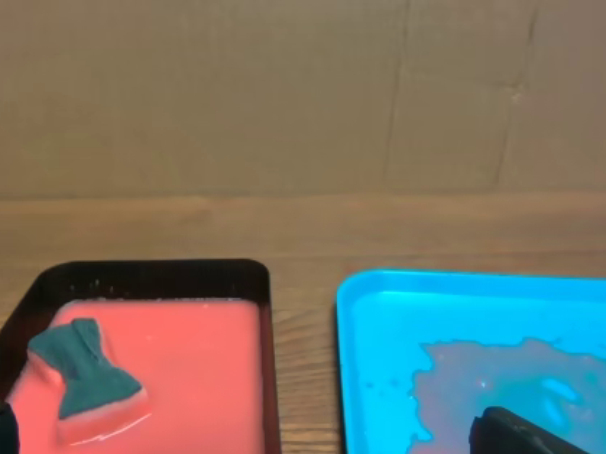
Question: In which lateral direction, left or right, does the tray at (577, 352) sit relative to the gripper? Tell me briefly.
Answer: Looks like right.

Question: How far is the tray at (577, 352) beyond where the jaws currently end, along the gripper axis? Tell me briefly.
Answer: The tray at (577, 352): 20.7 cm.

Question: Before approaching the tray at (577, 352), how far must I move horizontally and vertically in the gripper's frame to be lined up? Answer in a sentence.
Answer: Go 24.4 cm to the right and 13.8 cm down.

